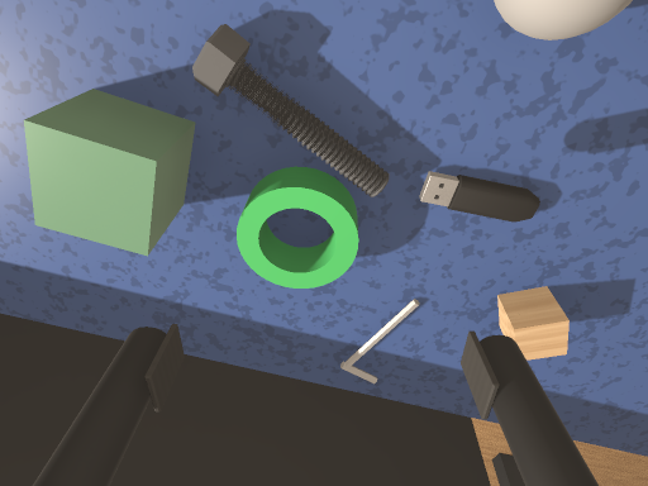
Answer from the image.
camera-nearest of the block at (x=108, y=170) and the plug at (x=480, y=196): the block
the bolt at (x=313, y=133) z distance from camera: 140 millimeters
the block at (x=108, y=170) → the bolt at (x=313, y=133) length: 68 millimeters
the hex key at (x=375, y=341) range from camera: 214 millimeters
